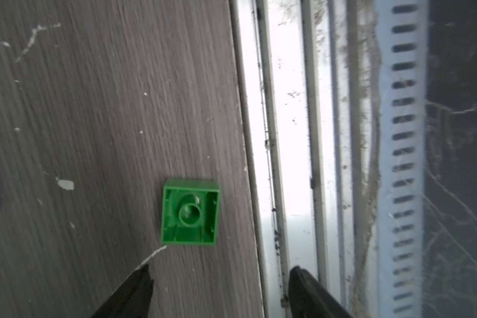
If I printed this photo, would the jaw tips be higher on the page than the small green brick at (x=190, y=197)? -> no
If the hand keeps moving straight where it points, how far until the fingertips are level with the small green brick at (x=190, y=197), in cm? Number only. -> 3.8
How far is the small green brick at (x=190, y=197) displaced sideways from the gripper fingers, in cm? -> left: 1.5
